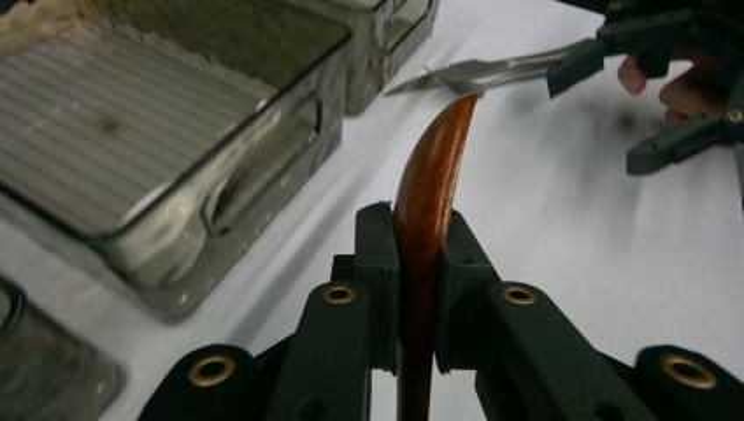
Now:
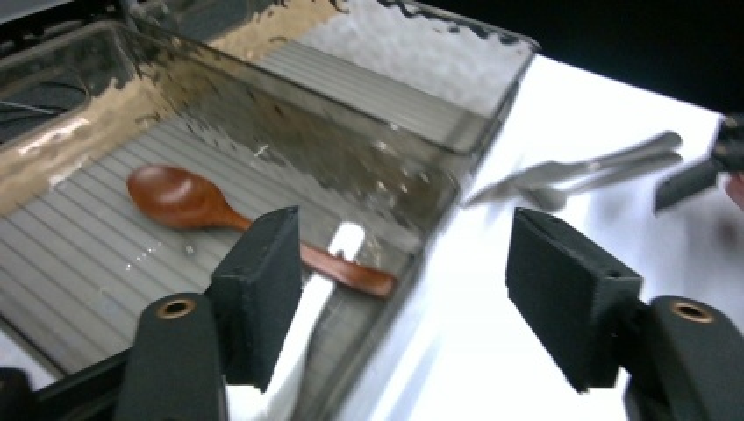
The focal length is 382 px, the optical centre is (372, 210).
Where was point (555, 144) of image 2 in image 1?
[480, 47]
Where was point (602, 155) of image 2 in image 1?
[522, 55]
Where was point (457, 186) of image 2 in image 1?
[352, 33]
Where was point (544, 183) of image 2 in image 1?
[465, 77]
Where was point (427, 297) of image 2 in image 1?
[342, 163]
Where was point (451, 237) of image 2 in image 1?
[371, 118]
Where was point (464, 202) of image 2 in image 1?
[385, 91]
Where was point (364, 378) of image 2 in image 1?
[275, 223]
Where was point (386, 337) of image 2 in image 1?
[300, 193]
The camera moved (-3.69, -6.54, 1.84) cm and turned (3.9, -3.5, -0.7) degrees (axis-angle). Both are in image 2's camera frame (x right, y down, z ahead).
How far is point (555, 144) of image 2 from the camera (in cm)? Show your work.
Same point in image 1: (480, 47)
Lens distortion: small
Without the rotation = (480, 47) rotated by (-3.9, 3.5, 0.7) degrees = (504, 76)
Shift in y = 76 - 144 = -68 px
Pixels from centre = 76 - 210 = -134 px
Depth = (focal length · move down - pixels from centre · move ahead) / shift = (382 · (-6.54) - (-134) · 1.84) / (-68) = (-2498.28 - (-246.56)) / (-68) = -2251.72 / (-68) = 33.1 cm
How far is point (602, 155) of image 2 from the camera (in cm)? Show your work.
Same point in image 1: (522, 55)
Lens distortion: small
Without the rotation = (522, 55) rotated by (-3.9, 3.5, 0.7) degrees = (547, 83)
Shift in y = 83 - 155 = -72 px
Pixels from centre = 83 - 210 = -127 px
Depth = (focal length · move down - pixels from centre · move ahead) / shift = (382 · (-6.54) - (-127) · 1.84) / (-72) = (-2498.28 - (-233.68)) / (-72) = -2264.6 / (-72) = 31.5 cm
